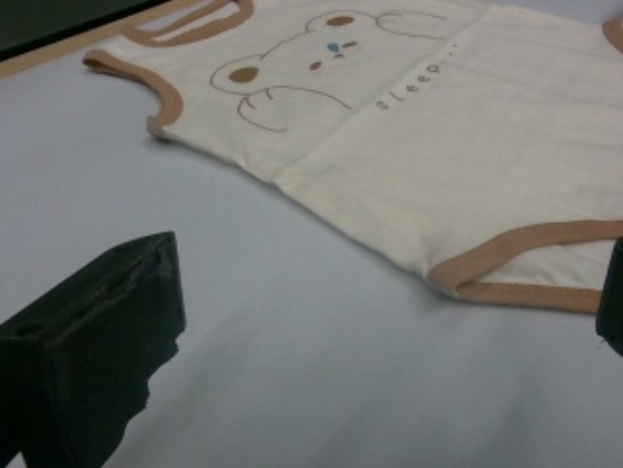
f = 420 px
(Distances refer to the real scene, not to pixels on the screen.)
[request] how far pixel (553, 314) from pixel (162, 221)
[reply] 6.9in
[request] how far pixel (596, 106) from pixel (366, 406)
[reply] 8.7in
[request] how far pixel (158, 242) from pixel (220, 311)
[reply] 3.5in
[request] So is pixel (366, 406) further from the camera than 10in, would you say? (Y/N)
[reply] N
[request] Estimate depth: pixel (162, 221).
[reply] 8.2in
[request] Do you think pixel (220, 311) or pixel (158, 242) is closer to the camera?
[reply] pixel (158, 242)
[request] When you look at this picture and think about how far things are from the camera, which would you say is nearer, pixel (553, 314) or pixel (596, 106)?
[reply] pixel (553, 314)
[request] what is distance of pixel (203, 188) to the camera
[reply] 8.7in
